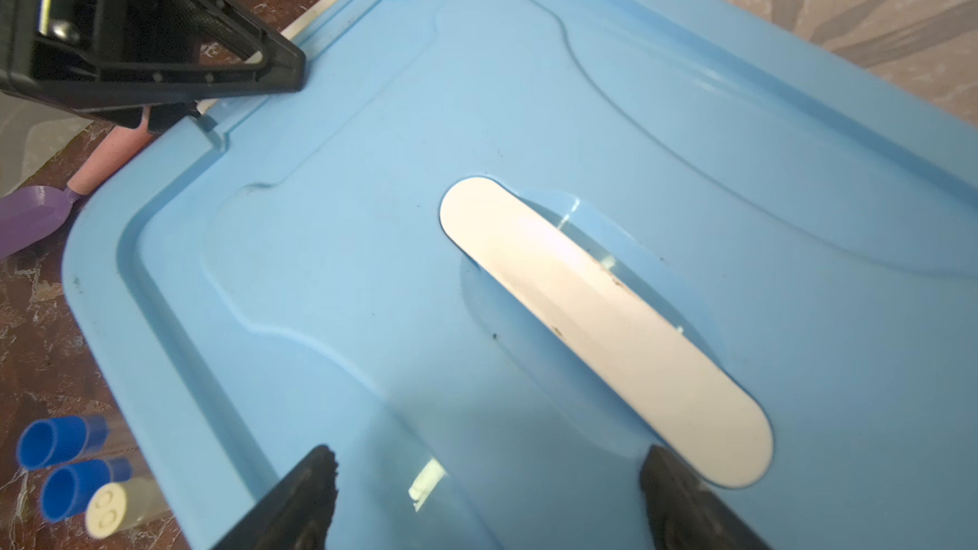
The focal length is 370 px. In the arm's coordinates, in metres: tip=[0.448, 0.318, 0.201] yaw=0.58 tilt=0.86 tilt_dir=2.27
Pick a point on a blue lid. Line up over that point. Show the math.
Blue lid: at (811, 216)
Where the gripper would land: (483, 459)
Error right in the image: about 0.100 m
Error up in the image: about 0.062 m
Image right, in the arm's axes = (cos(yaw), sin(yaw)) = (cos(0.58), sin(0.58)) = (0.836, 0.548)
Image up, in the arm's axes = (-sin(yaw), cos(yaw)) = (-0.548, 0.836)
Move = error right * image right + error up * image up = 0.100 * (0.836, 0.548) + 0.062 * (-0.548, 0.836) = (0.050, 0.107) m
Goal = tip + move = (0.448, 0.318) + (0.050, 0.107) = (0.498, 0.425) m
Distance to move = sqrt(0.050^2 + 0.107^2) = 0.118 m
Lined up before moving (within 0.02 m)? 0.118 >= 0.02, so no
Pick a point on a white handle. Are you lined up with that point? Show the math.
White handle: at (693, 405)
Where the gripper would land: (483, 459)
Error right in the image: about 0.056 m
Error up in the image: about 0.012 m
Image right, in the arm's axes = (cos(yaw), sin(yaw)) = (cos(0.58), sin(0.58)) = (0.836, 0.548)
Image up, in the arm's axes = (-sin(yaw), cos(yaw)) = (-0.548, 0.836)
Move = error right * image right + error up * image up = 0.056 * (0.836, 0.548) + 0.012 * (-0.548, 0.836) = (0.040, 0.041) m
Goal = tip + move = (0.448, 0.318) + (0.040, 0.041) = (0.488, 0.359) m
Distance to move = sqrt(0.040^2 + 0.041^2) = 0.057 m
Lined up (within 0.02 m)? 0.057 >= 0.02, so no
